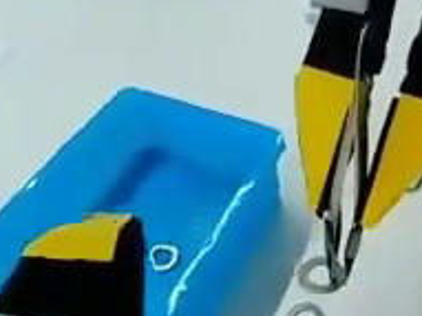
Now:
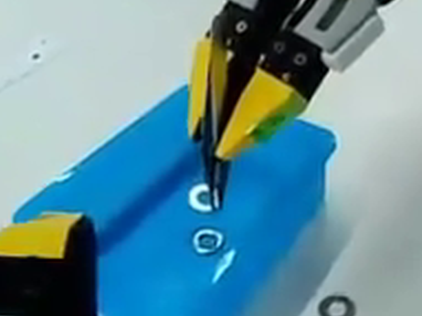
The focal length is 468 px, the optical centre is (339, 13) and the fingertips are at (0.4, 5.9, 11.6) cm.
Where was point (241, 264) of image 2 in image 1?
[204, 278]
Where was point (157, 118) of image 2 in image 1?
[101, 124]
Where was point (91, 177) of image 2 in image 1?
[52, 186]
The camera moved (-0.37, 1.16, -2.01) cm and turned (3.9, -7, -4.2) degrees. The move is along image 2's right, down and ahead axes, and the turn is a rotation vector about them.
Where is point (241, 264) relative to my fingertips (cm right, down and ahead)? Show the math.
In image 1: (204, 278)
Lens distortion: too large to triangulate
Depth ≈ 20.4 cm
Right of the camera ≈ -4.8 cm
Down from the camera ≈ 12.4 cm
From the fingertips = (right, down, depth) − fingertips = (-4.8, 12.4, 20.4) − (0.4, 5.9, 11.6) = (-5.2, 6.5, 8.8) cm
Between the fingers? no
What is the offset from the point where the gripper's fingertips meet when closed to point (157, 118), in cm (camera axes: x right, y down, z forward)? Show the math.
In image 1: (101, 124)
Lens distortion: too large to triangulate
Depth ≈ 29.1 cm
Right of the camera ≈ -12.2 cm
Down from the camera ≈ 7.0 cm
From the fingertips = (right, down, depth) − fingertips = (-12.2, 7.0, 29.1) − (0.4, 5.9, 11.6) = (-12.6, 1.1, 17.5) cm
Between the fingers? no
